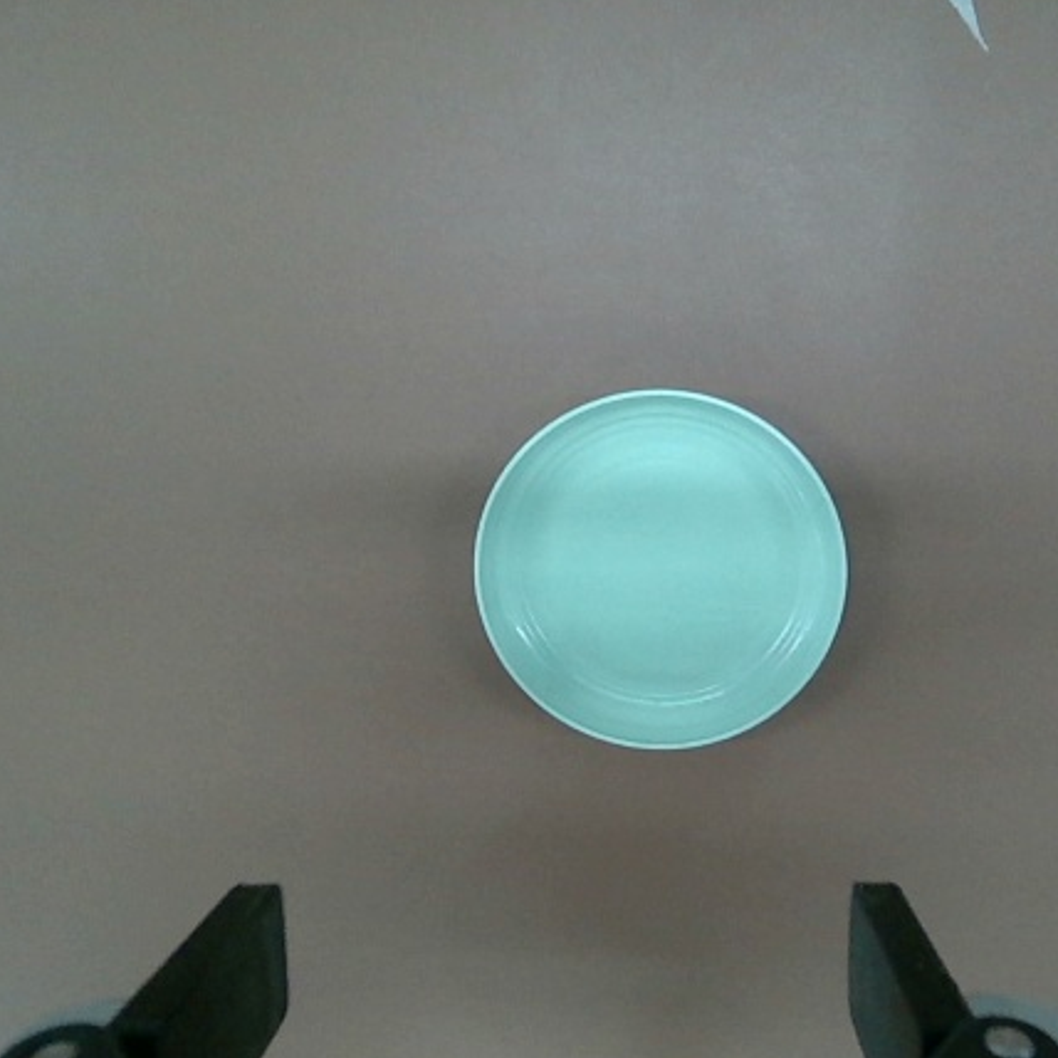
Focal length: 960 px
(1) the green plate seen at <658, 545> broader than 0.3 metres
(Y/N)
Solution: N.
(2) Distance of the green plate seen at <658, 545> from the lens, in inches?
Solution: 20.7 inches.
